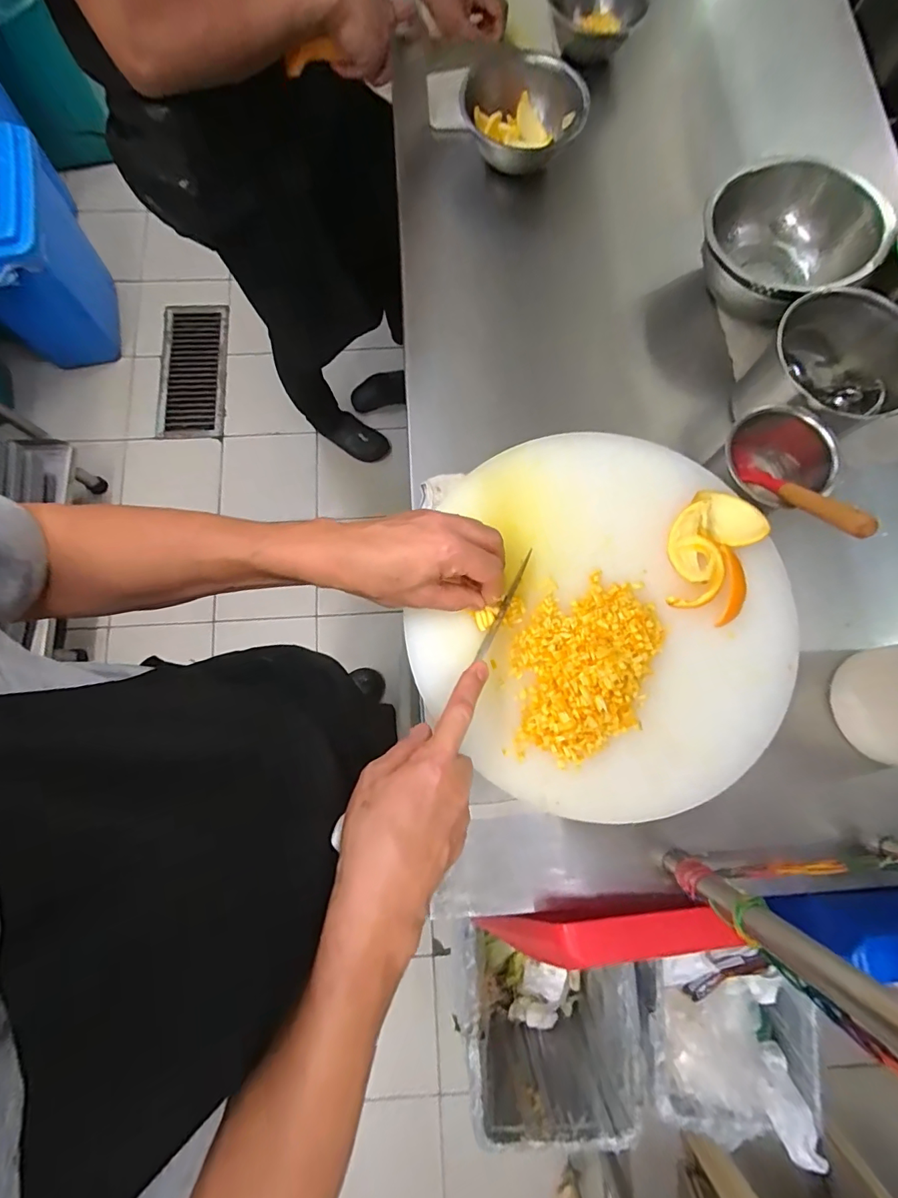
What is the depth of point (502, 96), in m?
0.643
